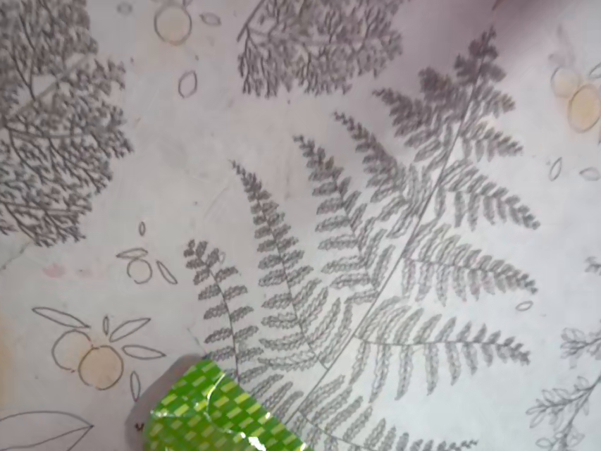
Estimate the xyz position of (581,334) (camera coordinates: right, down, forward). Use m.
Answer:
(0.083, 0.031, 0.147)

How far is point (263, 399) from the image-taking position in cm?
11.5

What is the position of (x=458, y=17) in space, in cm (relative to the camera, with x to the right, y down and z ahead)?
(4.1, -5.1, 14.2)

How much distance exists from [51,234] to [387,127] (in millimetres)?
89

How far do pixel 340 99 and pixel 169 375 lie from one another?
79 millimetres

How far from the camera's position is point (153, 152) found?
0.374 feet

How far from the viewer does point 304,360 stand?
0.120 meters

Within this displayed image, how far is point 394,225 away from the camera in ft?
0.431

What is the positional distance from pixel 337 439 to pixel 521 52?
113 millimetres

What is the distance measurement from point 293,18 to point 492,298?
89 millimetres

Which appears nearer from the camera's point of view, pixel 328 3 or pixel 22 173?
pixel 22 173

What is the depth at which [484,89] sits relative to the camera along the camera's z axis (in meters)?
0.143

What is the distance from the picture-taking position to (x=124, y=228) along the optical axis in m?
0.110

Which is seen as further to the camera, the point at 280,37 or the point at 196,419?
the point at 280,37

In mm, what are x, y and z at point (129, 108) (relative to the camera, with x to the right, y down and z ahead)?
(-41, -25, 113)

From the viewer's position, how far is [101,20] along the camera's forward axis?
11.3 cm

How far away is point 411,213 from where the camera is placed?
5.24 inches

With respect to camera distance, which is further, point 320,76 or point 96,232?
point 320,76

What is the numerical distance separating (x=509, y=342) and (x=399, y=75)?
7.6cm

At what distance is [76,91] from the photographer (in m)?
0.110

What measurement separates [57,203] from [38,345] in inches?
1.23
